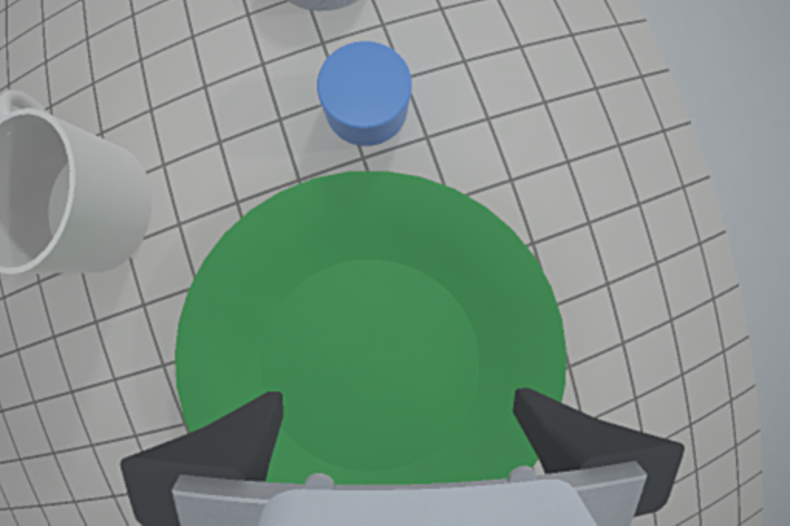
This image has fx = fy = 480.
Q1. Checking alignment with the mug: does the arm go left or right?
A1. left

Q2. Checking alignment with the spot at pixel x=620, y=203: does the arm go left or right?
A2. right

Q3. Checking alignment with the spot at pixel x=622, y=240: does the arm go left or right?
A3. right

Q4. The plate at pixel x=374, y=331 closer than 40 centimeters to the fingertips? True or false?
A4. true

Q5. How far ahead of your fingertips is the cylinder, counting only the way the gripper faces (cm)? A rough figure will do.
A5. 14 centimeters

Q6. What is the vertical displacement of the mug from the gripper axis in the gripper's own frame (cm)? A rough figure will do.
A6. up by 5 centimeters

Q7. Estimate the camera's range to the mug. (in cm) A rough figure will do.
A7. 27 centimeters

